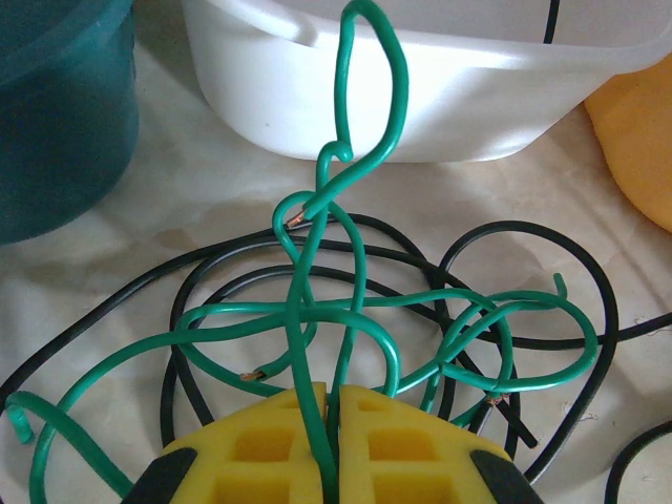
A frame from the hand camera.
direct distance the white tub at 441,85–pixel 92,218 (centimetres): 11
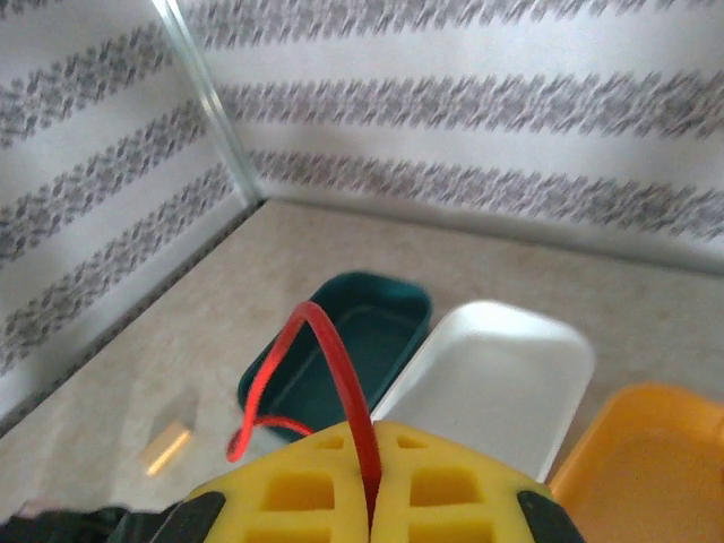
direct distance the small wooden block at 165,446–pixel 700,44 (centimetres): 72
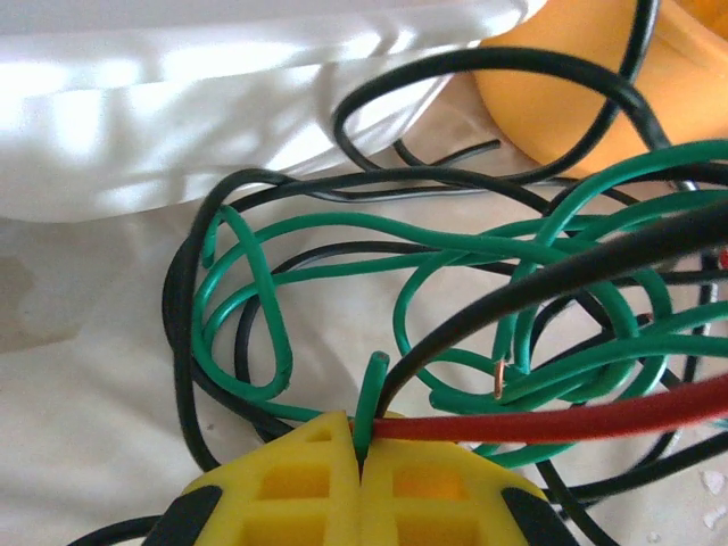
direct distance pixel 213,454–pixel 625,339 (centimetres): 9
